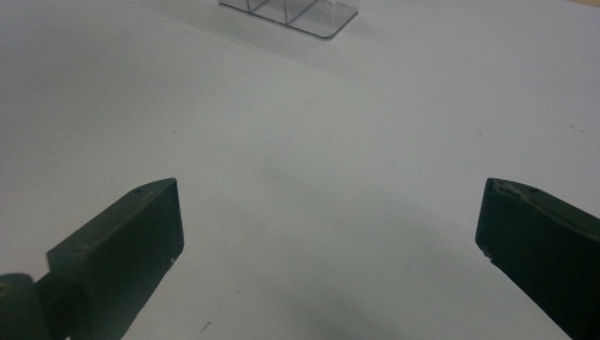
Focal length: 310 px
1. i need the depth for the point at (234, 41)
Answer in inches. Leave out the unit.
10.2
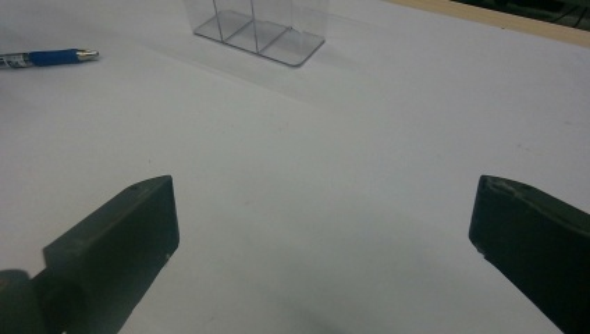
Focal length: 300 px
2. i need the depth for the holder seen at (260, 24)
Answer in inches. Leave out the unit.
9.9
